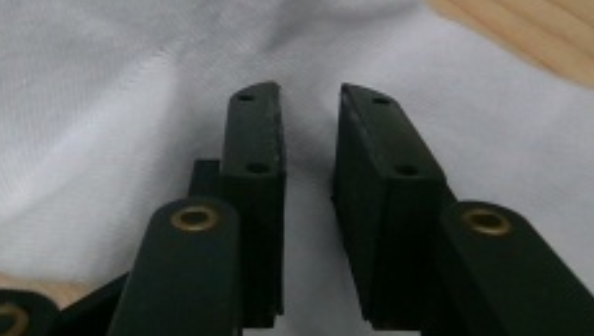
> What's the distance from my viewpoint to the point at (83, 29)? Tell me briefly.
The point at (83, 29) sits 0.115m from the camera.
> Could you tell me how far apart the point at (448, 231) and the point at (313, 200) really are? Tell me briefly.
The distance separating the point at (448, 231) and the point at (313, 200) is roughly 0.031m.
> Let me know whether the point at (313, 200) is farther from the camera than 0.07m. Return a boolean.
True
